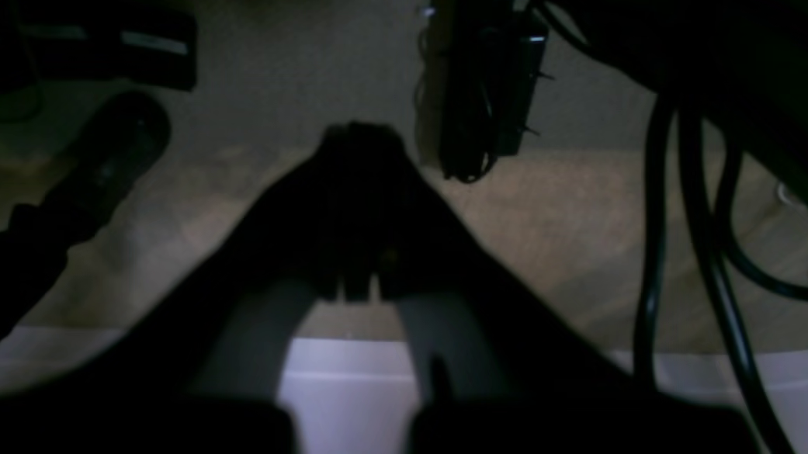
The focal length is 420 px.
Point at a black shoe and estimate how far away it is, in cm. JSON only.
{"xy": [120, 144], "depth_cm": 69.5}
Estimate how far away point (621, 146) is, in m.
0.729
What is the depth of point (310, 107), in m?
0.691
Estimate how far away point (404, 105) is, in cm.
67.8
